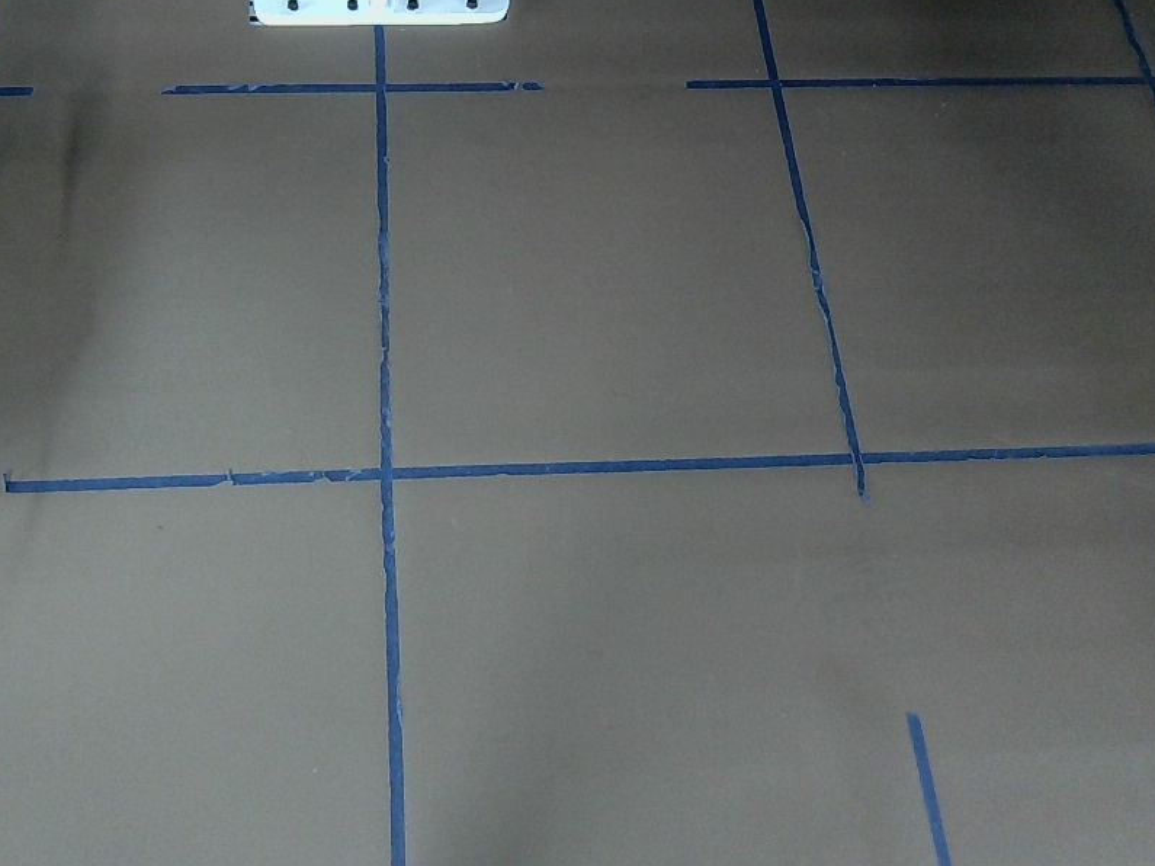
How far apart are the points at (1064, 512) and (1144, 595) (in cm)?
8.4
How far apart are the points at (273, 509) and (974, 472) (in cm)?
59.1
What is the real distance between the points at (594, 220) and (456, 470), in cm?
27.9
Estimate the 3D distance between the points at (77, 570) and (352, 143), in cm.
45.8
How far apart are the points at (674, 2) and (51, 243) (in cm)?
67.5
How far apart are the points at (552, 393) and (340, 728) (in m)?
0.322
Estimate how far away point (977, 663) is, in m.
0.788
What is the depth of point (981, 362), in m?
0.896
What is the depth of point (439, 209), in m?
0.939
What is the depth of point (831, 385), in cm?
88.4
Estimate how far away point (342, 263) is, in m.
0.917
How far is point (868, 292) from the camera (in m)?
0.925
